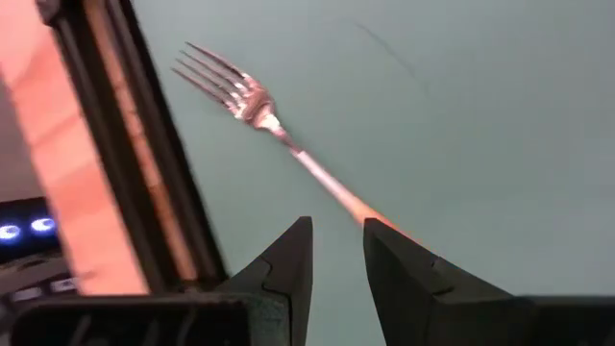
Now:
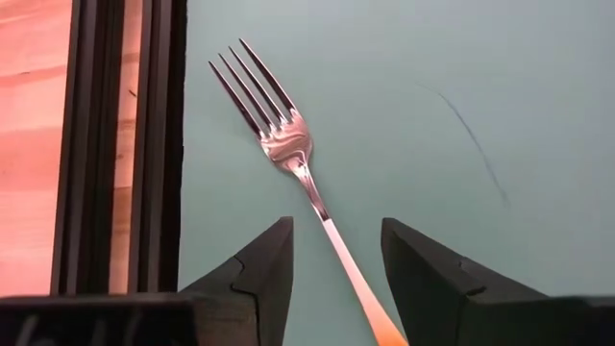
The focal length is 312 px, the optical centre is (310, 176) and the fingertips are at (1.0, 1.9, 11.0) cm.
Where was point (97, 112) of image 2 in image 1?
[114, 137]
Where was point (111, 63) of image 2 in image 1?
[108, 96]
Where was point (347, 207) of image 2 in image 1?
[314, 135]
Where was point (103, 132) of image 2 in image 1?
[123, 149]
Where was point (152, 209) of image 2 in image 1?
[178, 192]
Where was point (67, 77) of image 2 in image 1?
[83, 118]
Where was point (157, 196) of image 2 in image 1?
[178, 182]
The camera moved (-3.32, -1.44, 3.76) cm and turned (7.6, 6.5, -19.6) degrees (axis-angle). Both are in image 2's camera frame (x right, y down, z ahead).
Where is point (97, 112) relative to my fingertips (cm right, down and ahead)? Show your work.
Match in image 1: (114, 137)
Lens distortion: small
With the camera's turn undone = (114, 137) rotated by (-7.6, -6.5, 19.6) degrees = (86, 103)
Parallax in x = 86 - 97 = -11 px
Pixels from centre = 86 - 310 = -224 px
Depth = (focal length × move right - pixels from centre × move ahead) / parallax = (312 × (-3.32) - (-224) × 3.76) / (-11) = (-1035.84 - (-842.24)) / (-11) = -193.6 / (-11) = 17.6 cm
Right of the camera = (x - centre x) × depth / focal length = (97 - 310) × 17.6 / 312 = -12.0 cm
Down from the camera = (y - centre y) × depth / focal length = (112 - 176) × 17.6 / 312 = -3.6 cm
Offset = (right, down, depth) - fingertips = (-12.0, -3.6, 17.6) - (1.0, 1.9, 11.0) = (-13.0, -5.5, 6.6) cm
Would the fingertips close on that exact spot? no
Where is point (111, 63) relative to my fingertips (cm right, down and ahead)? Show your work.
Match in image 1: (108, 96)
Lens distortion: small
With the camera's turn undone = (108, 96) rotated by (-7.6, -6.5, 19.6) degrees = (98, 63)
Parallax in x = 98 - 111 = -13 px
Pixels from centre = 98 - 310 = -212 px
Depth = (focal length × move right - pixels from centre × move ahead) / parallax = (312 × (-3.32) - (-212) × 3.76) / (-13) = (-1035.84 - (-797.12)) / (-13) = -238.72 / (-13) = 18.4 cm
Right of the camera = (x - centre x) × depth / focal length = (111 - 310) × 18.4 / 312 = -11.7 cm
Down from the camera = (y - centre y) × depth / focal length = (63 - 176) × 18.4 / 312 = -6.7 cm
Offset = (right, down, depth) - fingertips = (-11.7, -6.7, 18.4) - (1.0, 1.9, 11.0) = (-12.7, -8.6, 7.4) cm
Would the fingertips close on that exact spot? no
